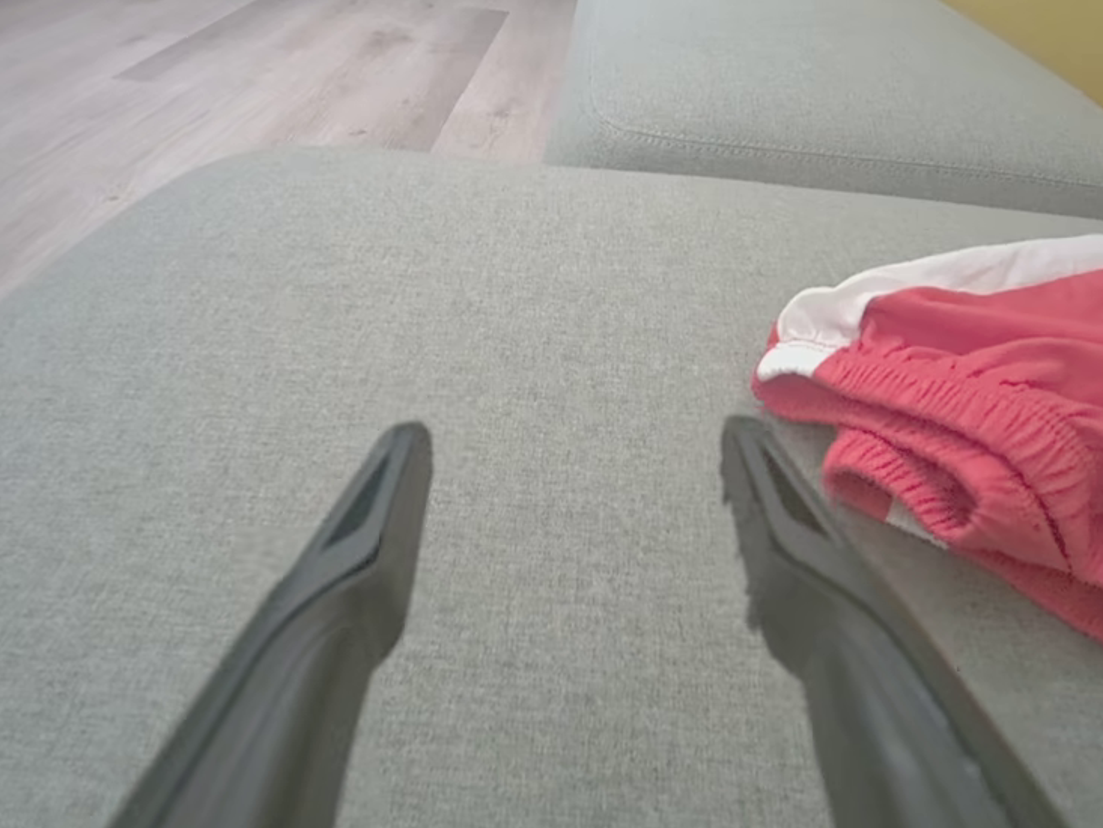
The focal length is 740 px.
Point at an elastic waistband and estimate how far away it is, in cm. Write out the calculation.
Position in the image: (963, 450)
Edges: (969, 558), (1057, 399)
Size in the image = √((1057 - 969)² + (558 - 399)²) = 182 px
Real size ≈ 4.7 cm
Distance from the camera = focal length × real size / size in the image = 740 × 4.7 / 182 = 19.1 cm
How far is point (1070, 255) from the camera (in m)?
0.294
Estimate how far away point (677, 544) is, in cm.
21.3
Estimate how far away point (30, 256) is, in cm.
97.6
